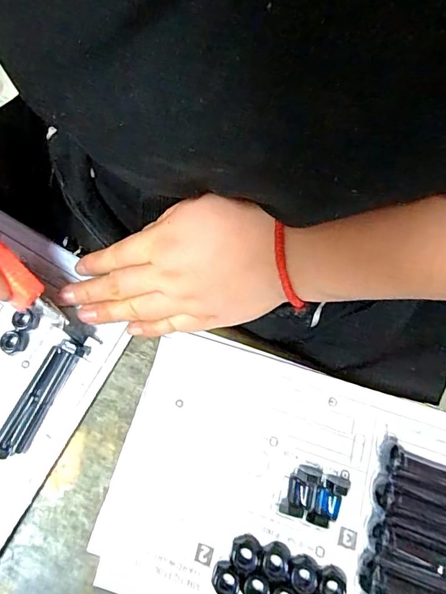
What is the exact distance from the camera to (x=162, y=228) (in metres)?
0.261

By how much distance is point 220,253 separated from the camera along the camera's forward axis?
0.809 ft

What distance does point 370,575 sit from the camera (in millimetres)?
274

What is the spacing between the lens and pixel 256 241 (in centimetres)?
23.8

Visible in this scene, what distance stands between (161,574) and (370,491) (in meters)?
0.135

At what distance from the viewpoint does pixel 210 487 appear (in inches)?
11.27

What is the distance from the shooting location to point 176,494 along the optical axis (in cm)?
28.4

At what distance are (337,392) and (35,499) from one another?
206mm

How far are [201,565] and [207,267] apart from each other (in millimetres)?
175

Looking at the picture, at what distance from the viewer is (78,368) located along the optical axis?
11.72 inches

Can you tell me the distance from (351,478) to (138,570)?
0.140 metres

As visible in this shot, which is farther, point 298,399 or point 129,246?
point 298,399

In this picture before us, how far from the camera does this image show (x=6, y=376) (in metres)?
0.292

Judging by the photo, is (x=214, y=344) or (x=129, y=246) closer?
(x=129, y=246)

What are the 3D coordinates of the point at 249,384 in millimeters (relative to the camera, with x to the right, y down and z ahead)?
(16, 56, 303)

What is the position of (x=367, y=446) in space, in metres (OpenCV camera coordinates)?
(0.088, 0.091, 0.301)

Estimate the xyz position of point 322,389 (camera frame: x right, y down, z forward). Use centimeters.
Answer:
(6.3, 5.9, 30.7)

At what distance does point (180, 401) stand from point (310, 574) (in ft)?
0.389

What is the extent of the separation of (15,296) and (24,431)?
88 millimetres

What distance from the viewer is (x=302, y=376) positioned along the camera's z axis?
30.7 cm
